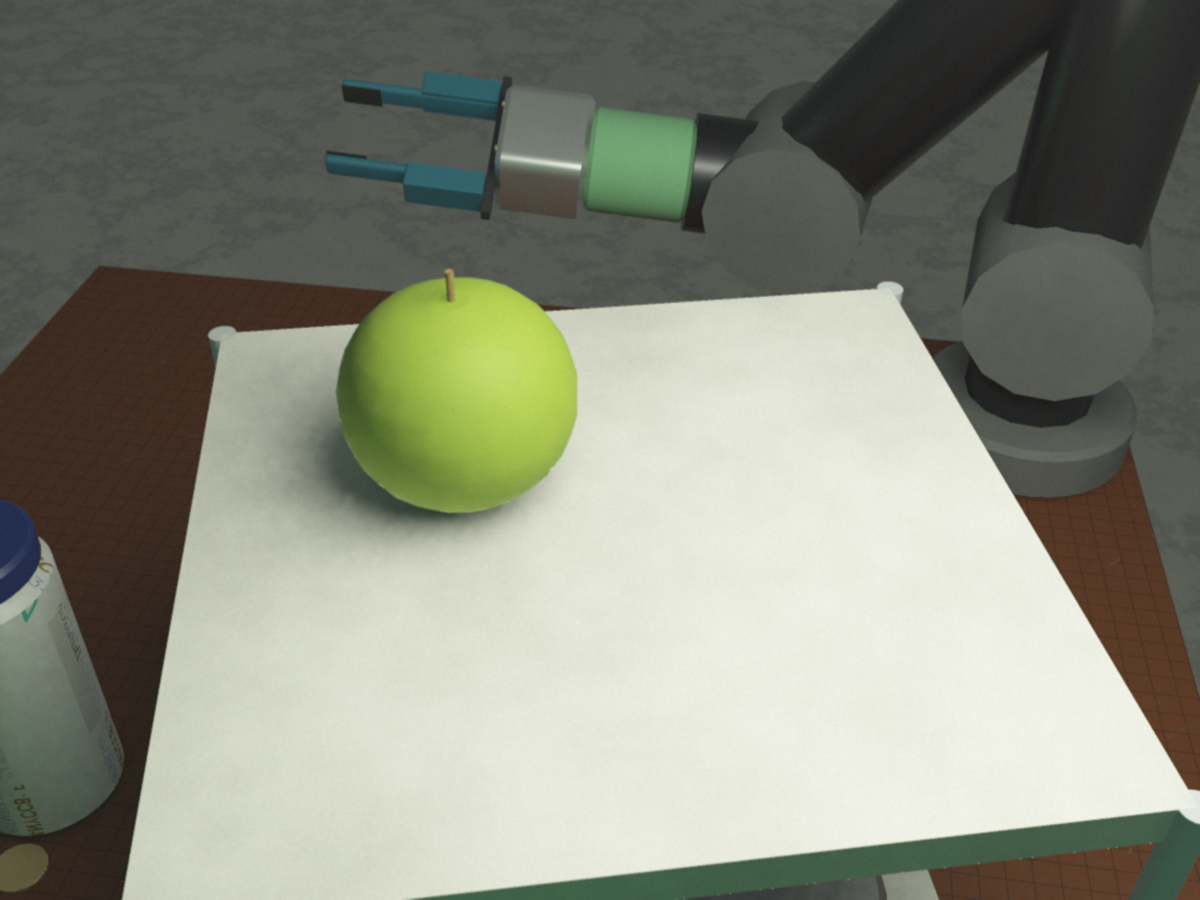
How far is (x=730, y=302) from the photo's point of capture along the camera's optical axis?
0.52 meters

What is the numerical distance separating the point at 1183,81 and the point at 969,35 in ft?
0.35

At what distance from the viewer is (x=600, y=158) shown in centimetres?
78.7

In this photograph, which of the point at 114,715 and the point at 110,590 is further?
the point at 110,590

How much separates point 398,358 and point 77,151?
2789mm

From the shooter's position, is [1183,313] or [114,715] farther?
[1183,313]

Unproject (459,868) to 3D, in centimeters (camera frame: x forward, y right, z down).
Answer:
(31.3, -3.5, 10.4)

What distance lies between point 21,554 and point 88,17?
11.341 ft

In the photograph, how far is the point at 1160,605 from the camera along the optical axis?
0.68 meters

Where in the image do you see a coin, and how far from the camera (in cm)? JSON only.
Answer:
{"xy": [22, 868], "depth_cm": 55.2}

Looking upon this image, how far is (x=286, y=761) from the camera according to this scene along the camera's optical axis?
0.34 m

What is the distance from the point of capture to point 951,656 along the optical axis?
1.210 feet

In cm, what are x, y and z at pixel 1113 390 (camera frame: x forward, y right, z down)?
(77.8, 31.6, -3.7)

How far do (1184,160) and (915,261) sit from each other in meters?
0.83

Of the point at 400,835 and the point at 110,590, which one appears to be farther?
the point at 110,590

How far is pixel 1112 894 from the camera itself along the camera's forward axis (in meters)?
0.55

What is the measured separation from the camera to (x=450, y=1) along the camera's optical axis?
360.9 cm

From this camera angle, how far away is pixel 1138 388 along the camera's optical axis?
7.093 feet
